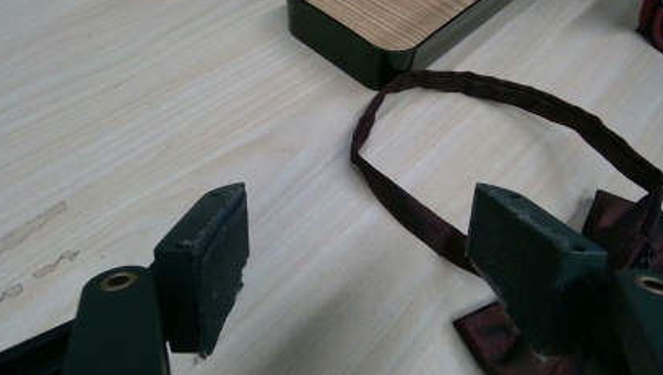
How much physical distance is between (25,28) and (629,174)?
35.9cm

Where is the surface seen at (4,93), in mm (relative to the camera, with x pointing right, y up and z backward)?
(-184, 53, -195)

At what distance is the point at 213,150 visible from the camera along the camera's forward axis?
0.186 meters

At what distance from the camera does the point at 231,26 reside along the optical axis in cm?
23.7

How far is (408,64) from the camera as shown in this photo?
20.2 centimetres

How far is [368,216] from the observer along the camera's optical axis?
0.172m

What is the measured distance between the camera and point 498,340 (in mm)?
143

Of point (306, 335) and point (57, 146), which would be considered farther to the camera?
point (57, 146)

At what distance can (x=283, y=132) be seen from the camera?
195 mm

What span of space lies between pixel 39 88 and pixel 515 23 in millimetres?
319

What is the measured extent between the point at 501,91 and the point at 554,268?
17.0cm

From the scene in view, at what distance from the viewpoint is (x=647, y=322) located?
55 mm

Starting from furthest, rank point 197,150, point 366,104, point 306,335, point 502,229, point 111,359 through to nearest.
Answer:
1. point 366,104
2. point 197,150
3. point 306,335
4. point 502,229
5. point 111,359

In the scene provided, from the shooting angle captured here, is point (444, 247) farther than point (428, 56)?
No

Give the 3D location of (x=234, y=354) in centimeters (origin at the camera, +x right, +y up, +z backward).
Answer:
(-3.8, -6.6, -13.8)

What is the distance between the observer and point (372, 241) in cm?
16.6

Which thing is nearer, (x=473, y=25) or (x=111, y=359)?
(x=111, y=359)

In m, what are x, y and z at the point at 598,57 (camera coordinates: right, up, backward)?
(0.189, 0.092, -0.249)

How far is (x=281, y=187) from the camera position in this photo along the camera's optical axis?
0.582 feet

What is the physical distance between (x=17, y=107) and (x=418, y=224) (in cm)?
22.4

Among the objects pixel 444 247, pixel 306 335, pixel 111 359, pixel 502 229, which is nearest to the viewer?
pixel 111 359
